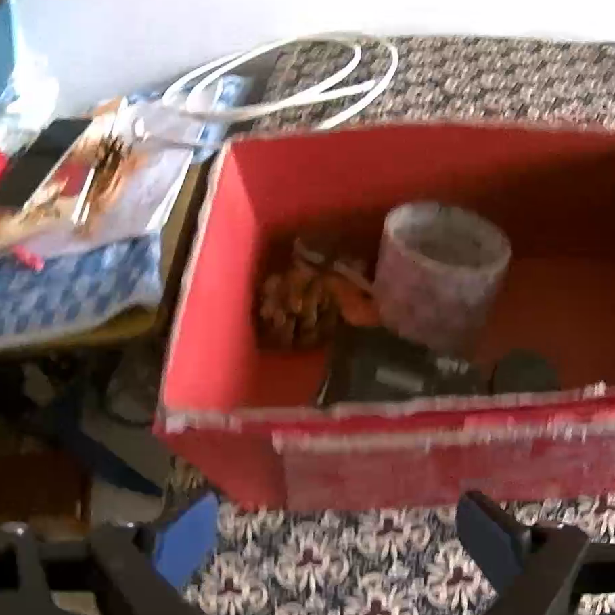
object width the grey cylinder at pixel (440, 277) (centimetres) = 7
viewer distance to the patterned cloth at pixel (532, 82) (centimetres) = 49
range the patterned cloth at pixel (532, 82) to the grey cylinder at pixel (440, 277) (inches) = 16
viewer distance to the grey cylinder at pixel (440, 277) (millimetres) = 271
